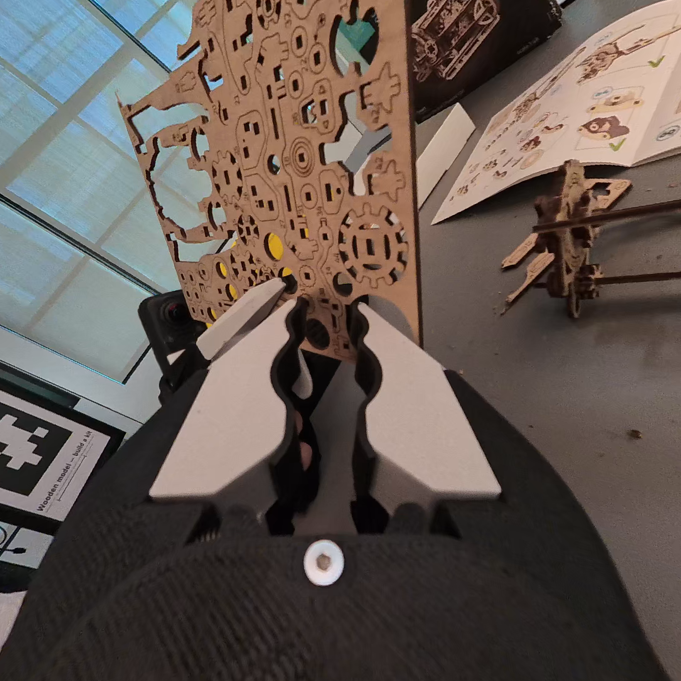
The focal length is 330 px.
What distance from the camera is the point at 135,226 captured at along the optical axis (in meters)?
2.492

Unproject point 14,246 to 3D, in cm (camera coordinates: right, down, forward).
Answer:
(-220.1, -63.8, 215.4)

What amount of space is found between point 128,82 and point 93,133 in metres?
0.501

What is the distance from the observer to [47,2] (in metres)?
2.165

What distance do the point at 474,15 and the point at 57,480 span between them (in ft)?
3.084

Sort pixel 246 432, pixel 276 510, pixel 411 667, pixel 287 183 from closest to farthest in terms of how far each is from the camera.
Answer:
pixel 411 667 < pixel 246 432 < pixel 287 183 < pixel 276 510

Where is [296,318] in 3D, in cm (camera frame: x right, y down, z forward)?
(-1.7, -0.8, 12.1)

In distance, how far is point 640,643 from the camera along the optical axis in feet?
0.158

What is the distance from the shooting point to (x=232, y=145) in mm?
148

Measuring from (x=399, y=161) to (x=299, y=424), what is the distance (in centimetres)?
20.6

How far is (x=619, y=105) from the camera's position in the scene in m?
0.197

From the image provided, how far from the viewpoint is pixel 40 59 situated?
216.4 centimetres

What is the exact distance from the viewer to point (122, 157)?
2.433m

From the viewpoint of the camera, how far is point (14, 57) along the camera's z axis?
2098 mm

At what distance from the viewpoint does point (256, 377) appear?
0.298 feet

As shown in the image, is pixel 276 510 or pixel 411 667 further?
pixel 276 510

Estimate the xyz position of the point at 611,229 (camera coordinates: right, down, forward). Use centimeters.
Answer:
(13.6, -5.6, 17.1)

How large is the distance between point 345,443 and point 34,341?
2.831 meters

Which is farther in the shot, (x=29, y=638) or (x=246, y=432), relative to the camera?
(x=246, y=432)

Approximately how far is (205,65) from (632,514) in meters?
0.233

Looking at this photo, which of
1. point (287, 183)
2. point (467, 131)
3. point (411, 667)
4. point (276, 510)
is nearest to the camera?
point (411, 667)

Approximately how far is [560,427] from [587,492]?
0.083 ft

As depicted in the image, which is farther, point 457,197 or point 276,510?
point 457,197
